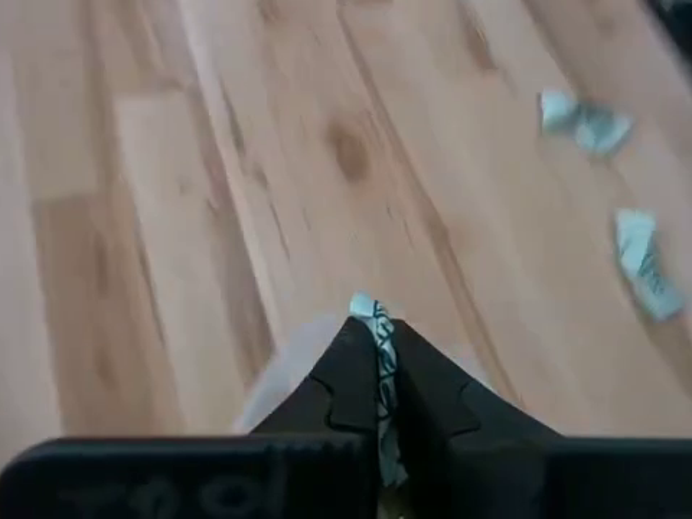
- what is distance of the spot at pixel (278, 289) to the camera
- 217 millimetres.
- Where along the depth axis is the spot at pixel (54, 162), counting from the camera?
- 218 millimetres.
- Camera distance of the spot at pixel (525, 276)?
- 244 millimetres.
